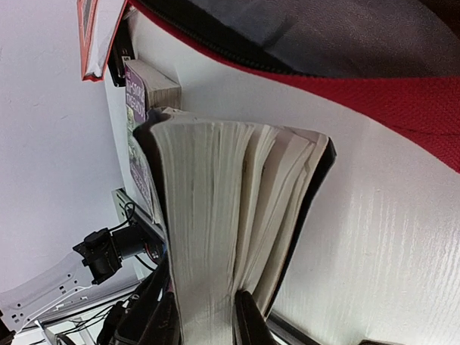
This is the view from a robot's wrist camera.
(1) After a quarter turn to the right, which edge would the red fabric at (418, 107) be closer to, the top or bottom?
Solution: Bottom.
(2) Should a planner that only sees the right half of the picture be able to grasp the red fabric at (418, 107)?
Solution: Yes.
